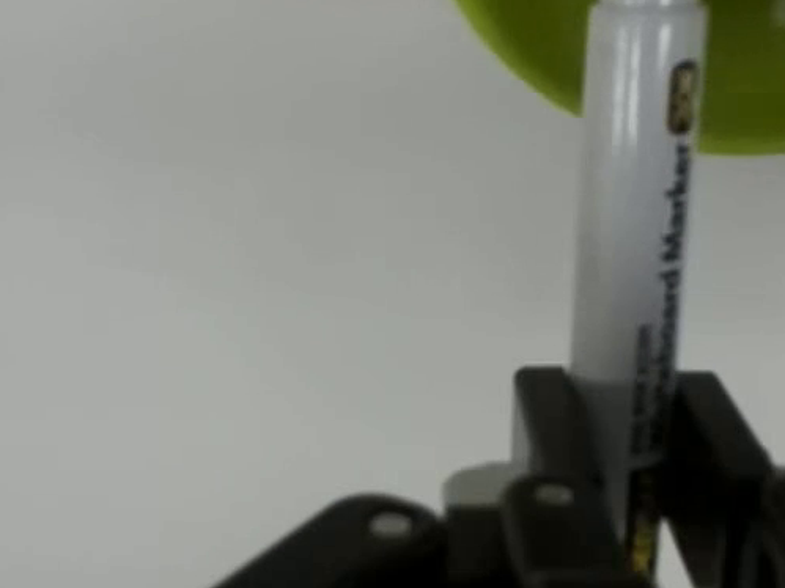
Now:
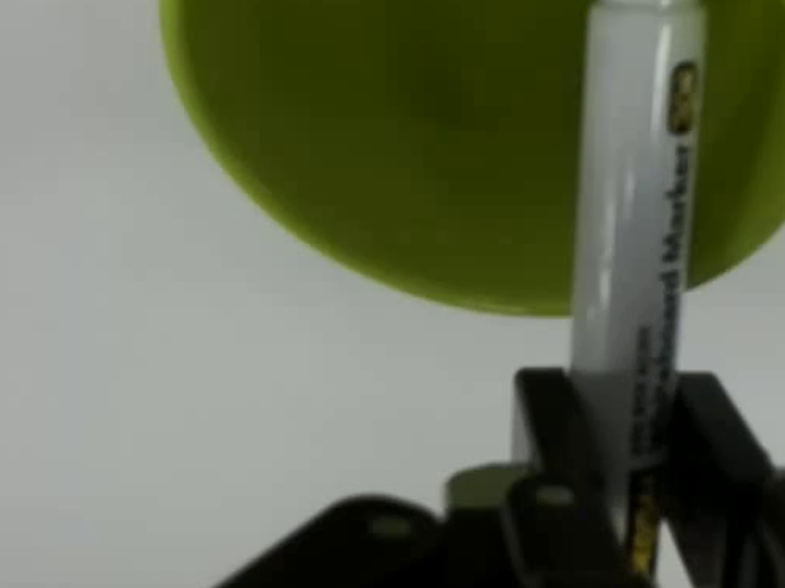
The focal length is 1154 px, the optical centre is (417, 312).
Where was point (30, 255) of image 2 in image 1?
[55, 184]
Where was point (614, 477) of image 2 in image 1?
on the gripper
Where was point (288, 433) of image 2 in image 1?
[291, 409]
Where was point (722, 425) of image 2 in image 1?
on the gripper
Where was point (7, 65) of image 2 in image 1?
out of view
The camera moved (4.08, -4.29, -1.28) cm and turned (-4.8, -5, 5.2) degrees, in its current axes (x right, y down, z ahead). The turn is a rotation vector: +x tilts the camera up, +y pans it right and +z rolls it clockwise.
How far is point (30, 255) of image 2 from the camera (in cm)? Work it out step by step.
In image 1: (55, 184)
Lens distortion: small
With the camera's turn undone = (55, 184) rotated by (4.8, 5, -5.2) degrees = (145, 118)
Shift in y = 118 - 255 = -137 px
Pixels from centre = 118 - 312 = -194 px
Depth = (focal length · move down - pixels from centre · move ahead) / shift = (1154 · (-4.29) - (-194) · (-1.28)) / (-137) = (-4950.66 - 248.32) / (-137) = -5198.98 / (-137) = 37.9 cm
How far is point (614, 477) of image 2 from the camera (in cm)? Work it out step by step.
In image 1: it moves with the camera, so can't triangulate
Depth ≈ 15.9 cm
